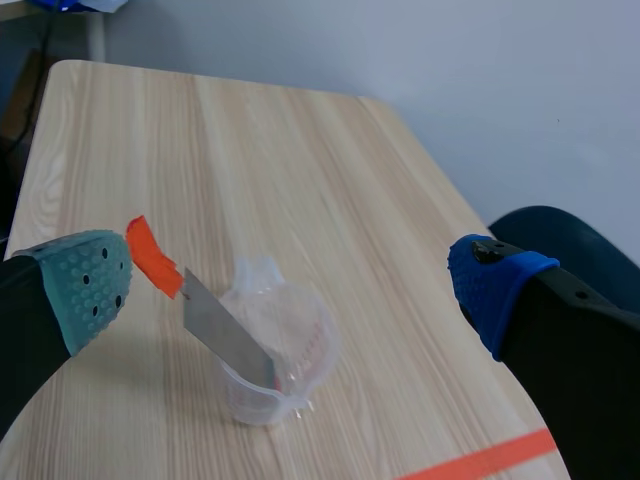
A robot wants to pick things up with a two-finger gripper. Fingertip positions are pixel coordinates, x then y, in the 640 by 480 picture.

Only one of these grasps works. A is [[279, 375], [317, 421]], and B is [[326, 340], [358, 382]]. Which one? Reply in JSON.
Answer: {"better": "A", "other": "finger_hits_object"}

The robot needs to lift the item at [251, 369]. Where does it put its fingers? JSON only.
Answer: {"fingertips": [[116, 274], [274, 306]]}

